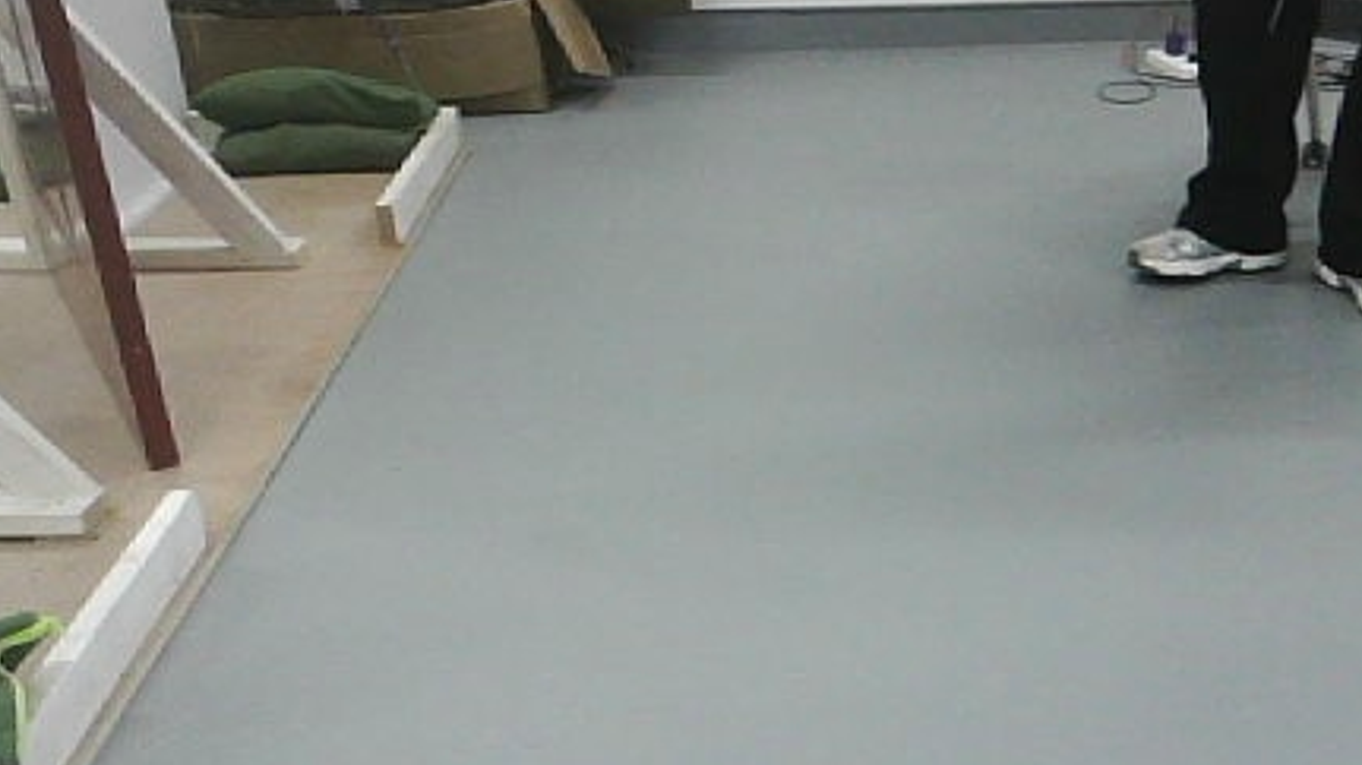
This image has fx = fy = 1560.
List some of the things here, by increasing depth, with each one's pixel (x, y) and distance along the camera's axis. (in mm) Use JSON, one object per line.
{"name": "white sneaker", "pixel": [1177, 254], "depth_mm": 2682}
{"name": "green sandbag", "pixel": [257, 99], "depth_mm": 3171}
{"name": "green sandbag", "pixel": [285, 146], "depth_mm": 3185}

